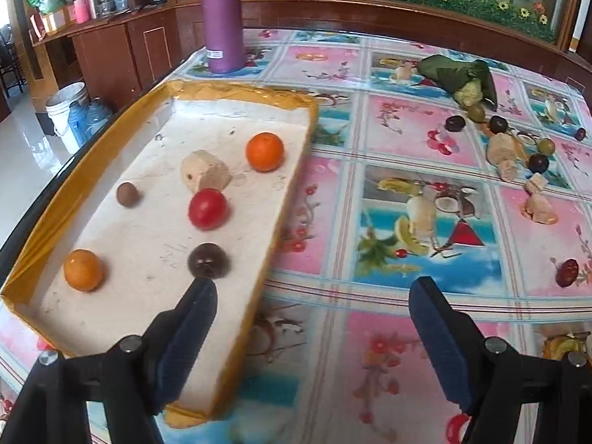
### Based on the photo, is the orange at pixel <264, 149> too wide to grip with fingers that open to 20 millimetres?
Yes

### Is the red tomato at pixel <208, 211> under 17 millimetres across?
No

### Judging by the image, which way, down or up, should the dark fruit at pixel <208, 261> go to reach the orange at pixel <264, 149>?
Up

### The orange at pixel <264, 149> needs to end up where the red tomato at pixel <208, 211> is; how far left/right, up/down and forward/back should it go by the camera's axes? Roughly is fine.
Left by 36 millimetres / down by 52 millimetres / back by 42 millimetres

